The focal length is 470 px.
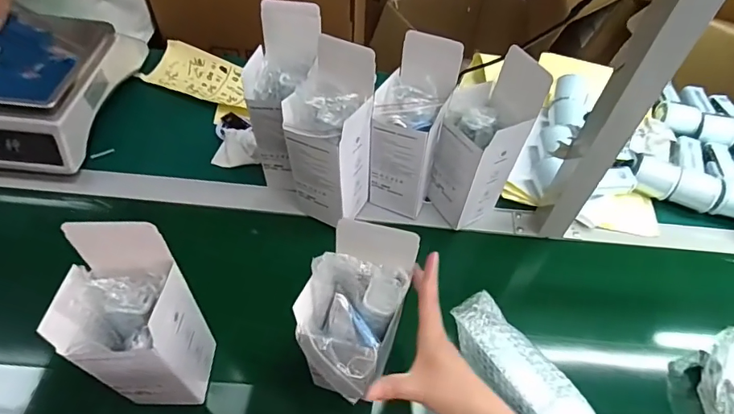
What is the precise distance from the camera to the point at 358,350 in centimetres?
40.4

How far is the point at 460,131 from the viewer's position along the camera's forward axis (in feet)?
1.865

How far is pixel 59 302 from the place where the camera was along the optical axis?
38.7 cm

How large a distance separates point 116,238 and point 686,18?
1.657ft

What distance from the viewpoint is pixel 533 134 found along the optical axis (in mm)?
741

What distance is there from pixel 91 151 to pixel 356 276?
0.498 meters

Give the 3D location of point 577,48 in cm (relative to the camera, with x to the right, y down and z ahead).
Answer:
(55.6, -41.7, 121.8)

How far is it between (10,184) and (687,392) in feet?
3.118

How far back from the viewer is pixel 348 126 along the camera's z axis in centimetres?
52.6

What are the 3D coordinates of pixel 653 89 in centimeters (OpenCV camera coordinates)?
(28.1, -11.5, 44.8)

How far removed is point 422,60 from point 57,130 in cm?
47.9

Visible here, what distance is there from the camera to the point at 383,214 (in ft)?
2.245

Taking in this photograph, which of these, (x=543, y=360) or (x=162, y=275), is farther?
(x=543, y=360)

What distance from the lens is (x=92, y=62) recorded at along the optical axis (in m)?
0.677

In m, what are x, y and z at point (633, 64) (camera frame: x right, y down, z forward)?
(0.258, -0.137, 0.443)

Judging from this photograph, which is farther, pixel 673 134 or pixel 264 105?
pixel 673 134

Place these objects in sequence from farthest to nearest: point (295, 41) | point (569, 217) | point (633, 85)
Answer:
point (569, 217)
point (295, 41)
point (633, 85)

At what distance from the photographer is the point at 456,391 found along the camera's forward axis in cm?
36.6

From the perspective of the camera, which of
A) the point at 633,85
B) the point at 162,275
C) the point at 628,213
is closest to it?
the point at 162,275

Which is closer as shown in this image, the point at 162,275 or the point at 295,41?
the point at 162,275

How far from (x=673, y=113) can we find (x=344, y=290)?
680 mm

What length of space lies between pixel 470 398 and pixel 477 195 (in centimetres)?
31.2

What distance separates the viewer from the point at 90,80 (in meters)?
0.690
